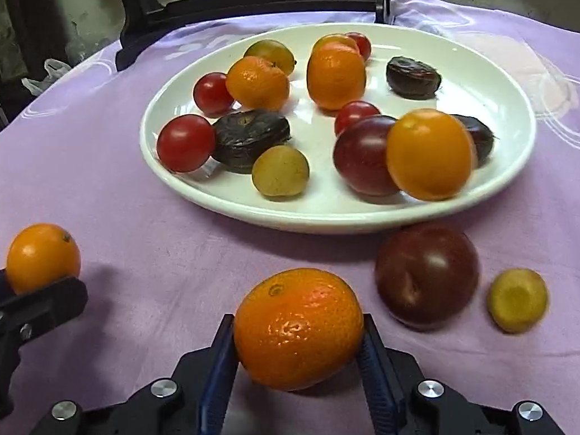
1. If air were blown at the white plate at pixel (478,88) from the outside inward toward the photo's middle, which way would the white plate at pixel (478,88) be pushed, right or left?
left
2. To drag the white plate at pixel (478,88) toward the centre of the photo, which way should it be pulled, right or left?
left
